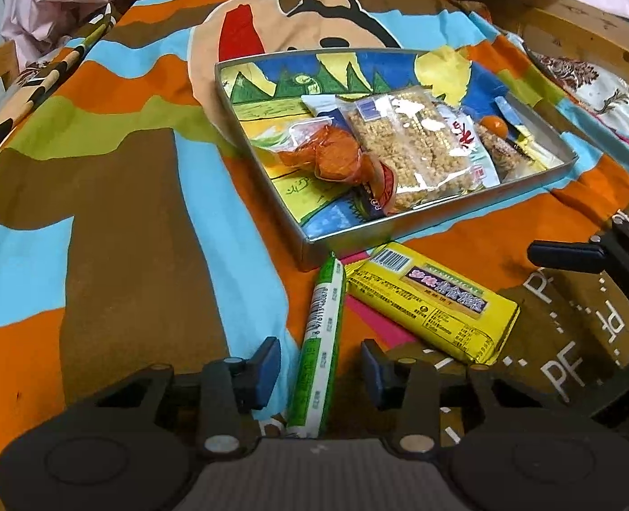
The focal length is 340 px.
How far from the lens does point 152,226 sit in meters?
0.153

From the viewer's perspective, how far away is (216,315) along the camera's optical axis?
14.1 cm

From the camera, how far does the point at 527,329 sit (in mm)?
156

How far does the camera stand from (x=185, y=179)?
18.8 centimetres

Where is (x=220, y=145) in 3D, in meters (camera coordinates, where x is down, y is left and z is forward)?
(-0.087, 0.073, 0.244)

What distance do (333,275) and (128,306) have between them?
3.99 inches

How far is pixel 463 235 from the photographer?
22.9 cm

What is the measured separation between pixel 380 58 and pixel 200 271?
36.1cm

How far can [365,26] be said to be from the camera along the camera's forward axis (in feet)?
1.285

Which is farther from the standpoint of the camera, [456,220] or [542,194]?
[542,194]

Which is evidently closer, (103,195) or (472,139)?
(103,195)

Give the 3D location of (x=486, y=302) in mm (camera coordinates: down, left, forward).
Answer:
(25, -93, 162)

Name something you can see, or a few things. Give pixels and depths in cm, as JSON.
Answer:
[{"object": "green stick snack", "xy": [320, 350], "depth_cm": 13.7}, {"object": "metal tray", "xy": [304, 247], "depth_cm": 18.5}, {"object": "orange packet", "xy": [334, 159], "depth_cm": 23.0}, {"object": "colourful blanket", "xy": [107, 207], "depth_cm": 15.1}, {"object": "yellow snack pack", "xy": [434, 303], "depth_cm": 16.8}]

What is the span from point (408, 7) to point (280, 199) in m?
0.465

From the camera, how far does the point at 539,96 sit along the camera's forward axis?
15.26 inches

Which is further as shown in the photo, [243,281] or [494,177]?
[494,177]

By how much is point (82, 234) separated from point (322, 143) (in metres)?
0.175

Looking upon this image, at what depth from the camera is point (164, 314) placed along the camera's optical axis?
0.126 meters
